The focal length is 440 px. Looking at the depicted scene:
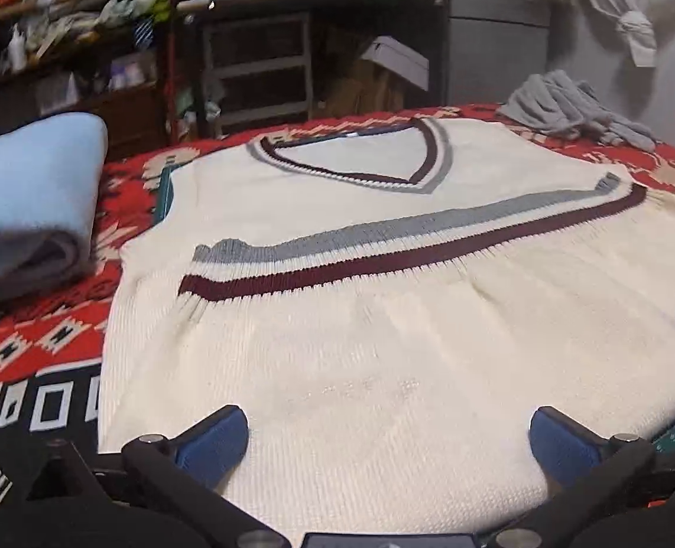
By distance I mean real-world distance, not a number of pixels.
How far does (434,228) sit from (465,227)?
1.9 cm

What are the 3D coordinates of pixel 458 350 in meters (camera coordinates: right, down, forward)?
(0.049, 0.031, 0.173)

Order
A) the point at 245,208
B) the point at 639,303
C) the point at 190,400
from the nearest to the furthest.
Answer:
1. the point at 190,400
2. the point at 639,303
3. the point at 245,208

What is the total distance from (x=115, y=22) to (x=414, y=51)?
115.7 centimetres

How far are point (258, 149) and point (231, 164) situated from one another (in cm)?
4.7

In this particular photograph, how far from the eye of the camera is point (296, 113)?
6.105 feet

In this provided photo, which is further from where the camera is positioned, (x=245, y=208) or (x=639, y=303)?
(x=245, y=208)

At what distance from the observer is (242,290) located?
0.210 m

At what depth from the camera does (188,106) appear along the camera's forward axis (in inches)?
59.42

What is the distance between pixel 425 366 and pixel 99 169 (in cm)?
36.4

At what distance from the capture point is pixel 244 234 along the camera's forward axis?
27.3cm

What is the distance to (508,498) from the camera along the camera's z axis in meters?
0.115

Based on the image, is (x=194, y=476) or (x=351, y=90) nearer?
(x=194, y=476)

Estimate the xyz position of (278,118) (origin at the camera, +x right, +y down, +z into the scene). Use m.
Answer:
(-0.273, -0.684, 1.853)

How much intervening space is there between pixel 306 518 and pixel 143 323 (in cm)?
12.6

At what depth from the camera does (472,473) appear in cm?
12.5

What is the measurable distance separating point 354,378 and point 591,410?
92 mm

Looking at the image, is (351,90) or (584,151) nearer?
(584,151)

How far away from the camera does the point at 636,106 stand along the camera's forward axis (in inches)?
51.69

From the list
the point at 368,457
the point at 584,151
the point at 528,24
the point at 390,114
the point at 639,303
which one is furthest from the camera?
the point at 528,24

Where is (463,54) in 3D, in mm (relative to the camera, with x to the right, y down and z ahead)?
(470, -881, 1538)

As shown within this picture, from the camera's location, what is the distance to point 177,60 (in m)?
1.416

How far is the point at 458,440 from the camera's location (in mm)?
137
